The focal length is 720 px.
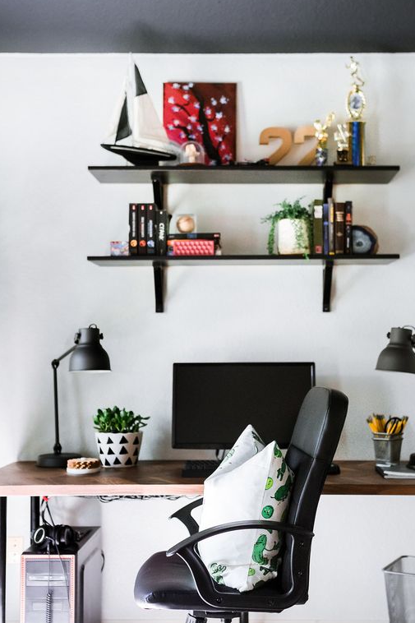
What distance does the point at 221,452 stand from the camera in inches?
124

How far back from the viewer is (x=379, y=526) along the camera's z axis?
10.4 ft

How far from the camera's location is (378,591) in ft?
10.3

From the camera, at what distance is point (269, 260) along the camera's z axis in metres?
3.05

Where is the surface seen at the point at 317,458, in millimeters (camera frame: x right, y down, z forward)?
(319, 425, 2058)

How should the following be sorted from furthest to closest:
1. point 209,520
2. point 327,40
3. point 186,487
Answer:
point 327,40
point 186,487
point 209,520

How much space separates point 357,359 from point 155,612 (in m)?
1.44

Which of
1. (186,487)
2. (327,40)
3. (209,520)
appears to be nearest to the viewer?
(209,520)

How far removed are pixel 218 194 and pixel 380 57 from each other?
0.95 meters

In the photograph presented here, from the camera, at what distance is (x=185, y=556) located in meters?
1.99

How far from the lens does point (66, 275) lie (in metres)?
3.27

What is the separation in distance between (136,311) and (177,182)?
606 millimetres

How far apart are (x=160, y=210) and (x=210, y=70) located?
0.72m

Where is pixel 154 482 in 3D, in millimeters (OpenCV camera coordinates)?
(-194, 619, 2592)

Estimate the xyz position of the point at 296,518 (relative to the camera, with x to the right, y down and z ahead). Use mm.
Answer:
(254, 592, 2028)

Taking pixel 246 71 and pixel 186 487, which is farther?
pixel 246 71

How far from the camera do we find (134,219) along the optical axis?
3.04 meters

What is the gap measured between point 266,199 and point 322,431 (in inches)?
57.2

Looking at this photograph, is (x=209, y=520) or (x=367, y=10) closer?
(x=209, y=520)

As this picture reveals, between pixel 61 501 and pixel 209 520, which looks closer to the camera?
pixel 209 520

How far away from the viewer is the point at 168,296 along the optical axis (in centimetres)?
325

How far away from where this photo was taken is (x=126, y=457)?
116 inches

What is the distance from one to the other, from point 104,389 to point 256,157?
125cm
